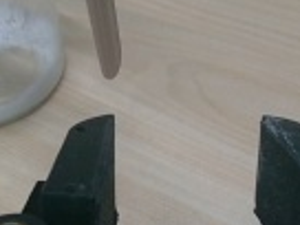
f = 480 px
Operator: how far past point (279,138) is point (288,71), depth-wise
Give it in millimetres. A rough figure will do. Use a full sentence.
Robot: The range offset of point (288,71) beyond point (279,138) is 150 millimetres.
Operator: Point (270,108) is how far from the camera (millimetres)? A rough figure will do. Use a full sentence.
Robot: Point (270,108) sits 225 millimetres from the camera.
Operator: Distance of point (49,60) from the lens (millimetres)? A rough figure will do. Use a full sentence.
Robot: The distance between the lens and point (49,60) is 218 millimetres.
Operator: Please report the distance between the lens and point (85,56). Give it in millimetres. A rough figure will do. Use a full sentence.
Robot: From the viewpoint of this photo, point (85,56) is 249 millimetres away.
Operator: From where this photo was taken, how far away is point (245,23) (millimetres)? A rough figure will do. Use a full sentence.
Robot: The range from the camera to point (245,23) is 266 millimetres.
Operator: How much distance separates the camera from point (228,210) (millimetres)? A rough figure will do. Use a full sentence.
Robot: From the lens, point (228,210) is about 190 millimetres away.
